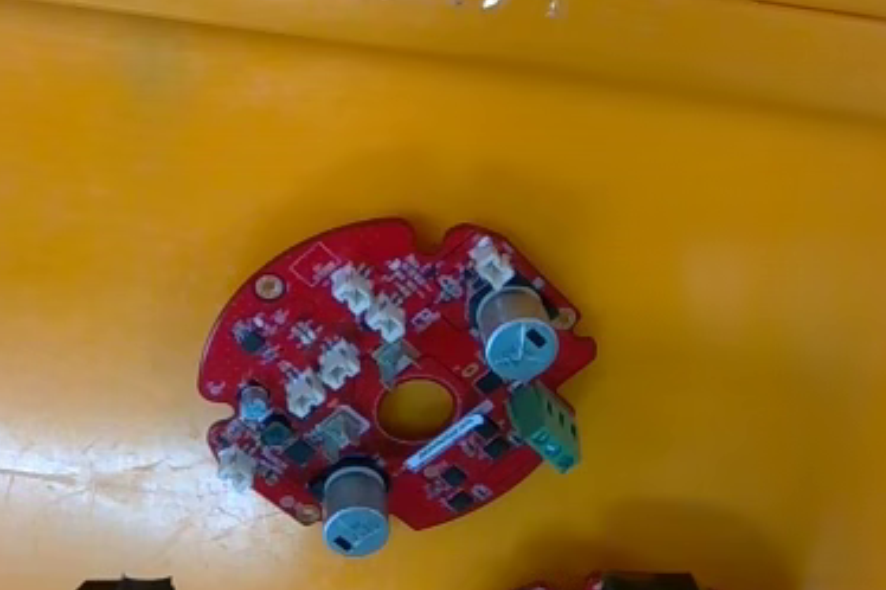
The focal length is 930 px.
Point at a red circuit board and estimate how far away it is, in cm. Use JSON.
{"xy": [292, 313], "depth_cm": 21.4}
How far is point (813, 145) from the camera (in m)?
0.213
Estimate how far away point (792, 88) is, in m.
0.147
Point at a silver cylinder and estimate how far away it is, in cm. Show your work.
Position in the image: (356, 512)
Opposite edges: (355, 465), (355, 555)
Span in pixels = 555 - 465 = 90 px
Actual span ≈ 2.1 cm
Depth = focal length · actual span / span in pixels = 930 · 2.1 / 90 = 21.7 cm
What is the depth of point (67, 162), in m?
0.219
